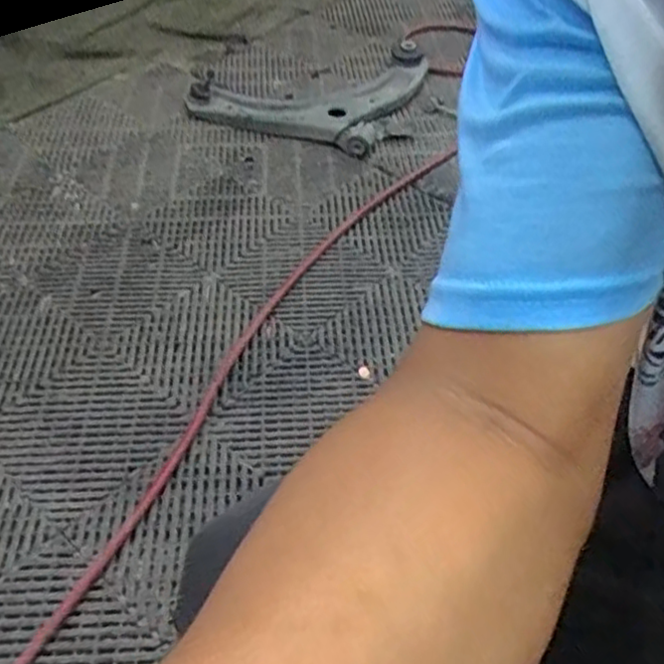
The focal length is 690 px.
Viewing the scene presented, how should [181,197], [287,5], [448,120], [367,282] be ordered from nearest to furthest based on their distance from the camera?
[367,282], [181,197], [448,120], [287,5]

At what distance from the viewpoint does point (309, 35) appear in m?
1.580

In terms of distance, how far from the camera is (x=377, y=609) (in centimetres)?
17.6

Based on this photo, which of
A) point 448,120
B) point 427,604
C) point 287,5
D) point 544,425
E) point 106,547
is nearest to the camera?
point 427,604

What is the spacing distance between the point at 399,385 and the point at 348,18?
1547 mm

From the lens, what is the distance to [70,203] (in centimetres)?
119.0

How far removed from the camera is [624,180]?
0.227 meters

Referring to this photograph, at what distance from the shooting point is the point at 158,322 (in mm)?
993

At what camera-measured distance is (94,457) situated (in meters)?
0.848

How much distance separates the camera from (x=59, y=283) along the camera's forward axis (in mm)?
1044

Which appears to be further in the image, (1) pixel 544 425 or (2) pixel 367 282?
(2) pixel 367 282

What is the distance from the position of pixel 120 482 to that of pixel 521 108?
705mm

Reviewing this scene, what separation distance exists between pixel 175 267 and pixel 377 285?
1.030 feet

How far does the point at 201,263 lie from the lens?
1.079 metres

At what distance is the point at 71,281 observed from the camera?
1038mm

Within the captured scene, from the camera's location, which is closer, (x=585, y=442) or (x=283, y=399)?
(x=585, y=442)

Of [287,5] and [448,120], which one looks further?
[287,5]

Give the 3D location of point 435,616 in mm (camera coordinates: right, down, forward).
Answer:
(28, 75, 183)

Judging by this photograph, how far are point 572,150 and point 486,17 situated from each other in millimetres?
73

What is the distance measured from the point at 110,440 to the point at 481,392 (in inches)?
27.97

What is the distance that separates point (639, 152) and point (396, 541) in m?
0.148

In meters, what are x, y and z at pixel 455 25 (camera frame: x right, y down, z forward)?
(0.279, -0.692, 1.560)

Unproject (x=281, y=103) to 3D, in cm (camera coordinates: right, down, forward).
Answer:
(-10.0, -45.5, 138.0)
